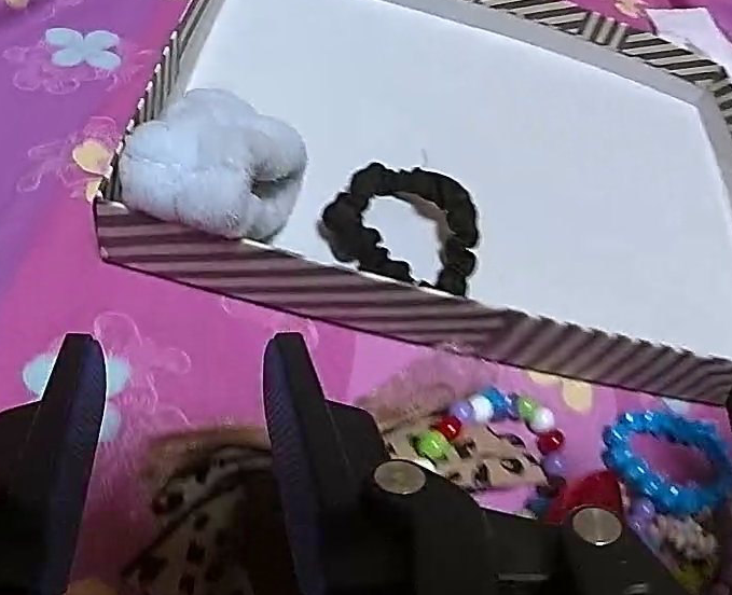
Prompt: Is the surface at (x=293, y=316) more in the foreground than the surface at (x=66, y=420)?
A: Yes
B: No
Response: B: No

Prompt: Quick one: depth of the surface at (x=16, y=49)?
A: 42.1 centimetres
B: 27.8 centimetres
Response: B: 27.8 centimetres

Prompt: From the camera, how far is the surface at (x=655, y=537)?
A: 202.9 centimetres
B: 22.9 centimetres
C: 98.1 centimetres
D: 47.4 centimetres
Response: B: 22.9 centimetres

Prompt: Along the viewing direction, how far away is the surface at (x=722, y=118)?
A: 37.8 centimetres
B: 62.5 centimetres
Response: A: 37.8 centimetres

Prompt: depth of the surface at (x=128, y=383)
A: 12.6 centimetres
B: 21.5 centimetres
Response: B: 21.5 centimetres

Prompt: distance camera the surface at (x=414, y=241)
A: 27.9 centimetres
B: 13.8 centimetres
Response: A: 27.9 centimetres

